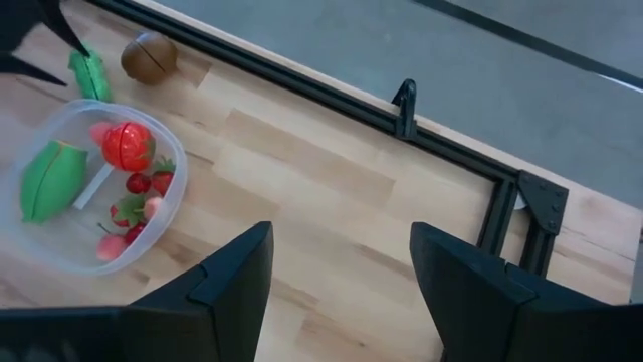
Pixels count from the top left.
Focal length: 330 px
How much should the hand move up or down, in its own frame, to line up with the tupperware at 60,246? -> Go 135 millimeters down.
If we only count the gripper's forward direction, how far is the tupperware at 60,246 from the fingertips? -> The tupperware at 60,246: 209 millimeters.
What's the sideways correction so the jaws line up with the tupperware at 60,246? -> From here, 295 millimeters left.
